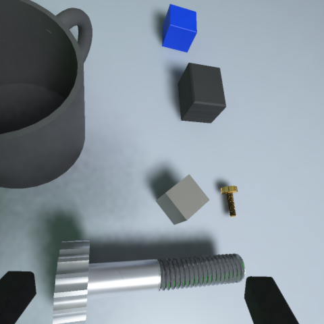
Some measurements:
what is distance of the bolt seen at column 131, row 277 to the camera
about 151 mm
what is distance of the spot at column 186, row 219 to the camera
about 176 mm
what is distance of the block seen at column 182, row 200 to the camera
about 180 mm
what is distance of the spot at column 116, row 246 to the camera
about 186 mm
what is distance of the spot at column 65, row 57 to the camera
about 159 mm
what is distance of the spot at column 283, row 1 to the camera
about 355 mm
Can you tell how far the spot at column 24, row 240 is from the camera?
about 173 mm
How far does the camera sit from the spot at column 0, row 239?
about 169 mm
